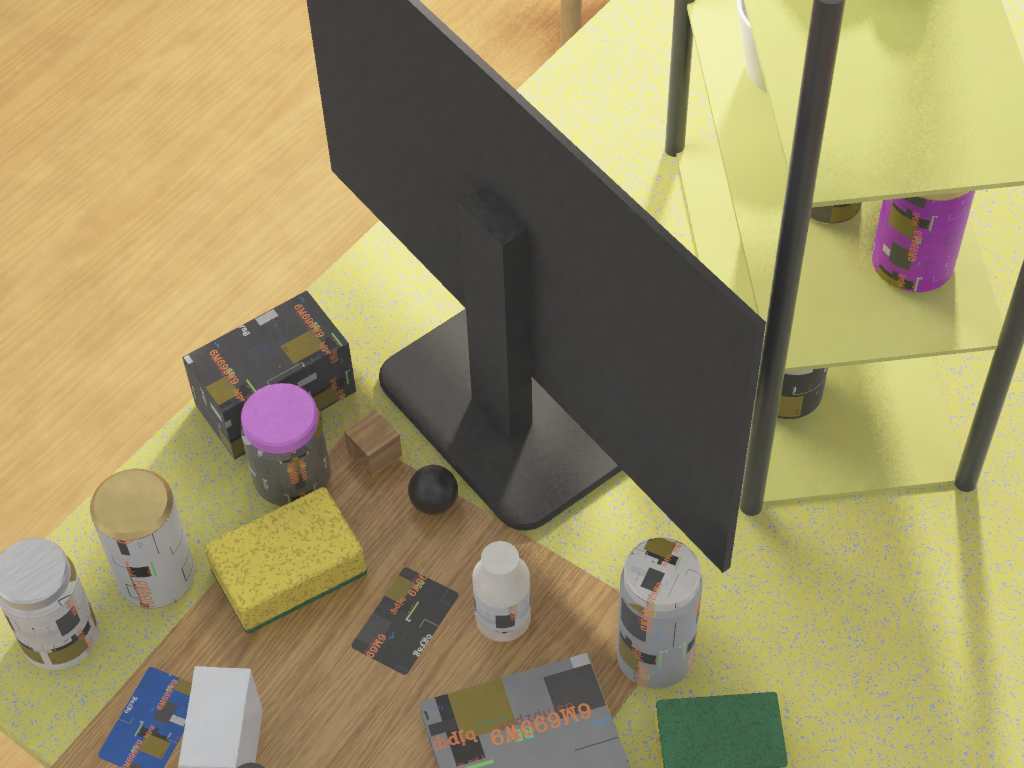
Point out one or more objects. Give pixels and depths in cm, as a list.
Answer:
- can (143, 537): 154.8 cm

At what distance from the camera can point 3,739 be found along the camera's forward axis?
237.6cm

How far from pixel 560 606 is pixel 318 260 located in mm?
1237

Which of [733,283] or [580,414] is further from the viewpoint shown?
[733,283]

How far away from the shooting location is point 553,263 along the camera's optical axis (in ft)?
4.932

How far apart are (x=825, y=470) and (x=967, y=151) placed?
404 millimetres

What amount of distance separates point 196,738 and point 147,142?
5.170 ft

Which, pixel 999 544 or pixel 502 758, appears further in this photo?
pixel 999 544

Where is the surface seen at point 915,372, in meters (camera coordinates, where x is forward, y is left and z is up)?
(1.756, -0.359, 0.010)

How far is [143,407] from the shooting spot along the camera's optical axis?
2.643m

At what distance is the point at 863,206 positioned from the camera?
1.608 m

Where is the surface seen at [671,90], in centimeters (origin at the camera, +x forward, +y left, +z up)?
(183.8, -14.9, 27.3)

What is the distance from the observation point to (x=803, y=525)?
1.677m

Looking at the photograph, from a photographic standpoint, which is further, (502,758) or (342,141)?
(342,141)

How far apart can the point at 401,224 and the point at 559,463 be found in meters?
0.251

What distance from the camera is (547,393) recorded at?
1744 mm

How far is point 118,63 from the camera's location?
9.840ft

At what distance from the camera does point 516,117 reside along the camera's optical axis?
1415 millimetres
